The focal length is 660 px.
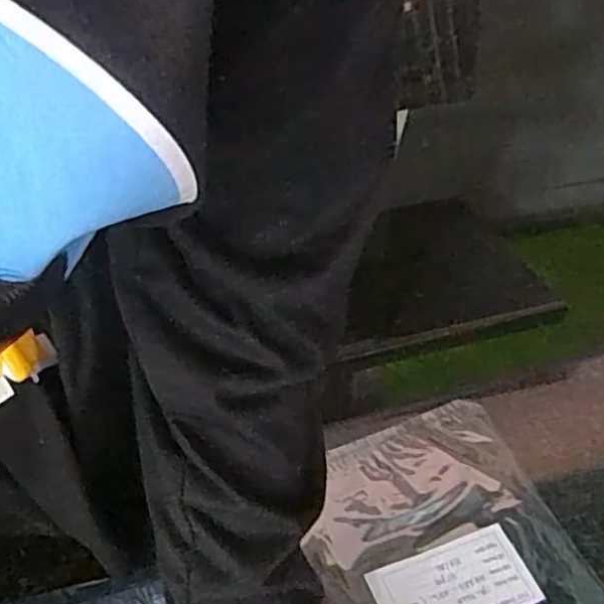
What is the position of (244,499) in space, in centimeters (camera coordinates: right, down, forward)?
(-2.5, 8.6, 27.5)

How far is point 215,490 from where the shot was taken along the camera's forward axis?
10.95 inches

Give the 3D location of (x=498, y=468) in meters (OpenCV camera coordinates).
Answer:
(0.141, 0.124, 0.480)

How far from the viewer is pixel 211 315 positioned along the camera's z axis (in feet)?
0.881

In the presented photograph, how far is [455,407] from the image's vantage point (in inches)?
19.88

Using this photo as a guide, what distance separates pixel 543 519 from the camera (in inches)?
17.94

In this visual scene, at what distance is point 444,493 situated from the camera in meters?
0.466

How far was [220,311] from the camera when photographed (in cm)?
26.8

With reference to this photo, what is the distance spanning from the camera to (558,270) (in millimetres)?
1513

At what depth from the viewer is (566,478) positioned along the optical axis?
1.601 ft

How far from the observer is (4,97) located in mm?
116

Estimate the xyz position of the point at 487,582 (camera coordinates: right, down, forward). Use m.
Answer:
(0.122, 0.186, 0.422)
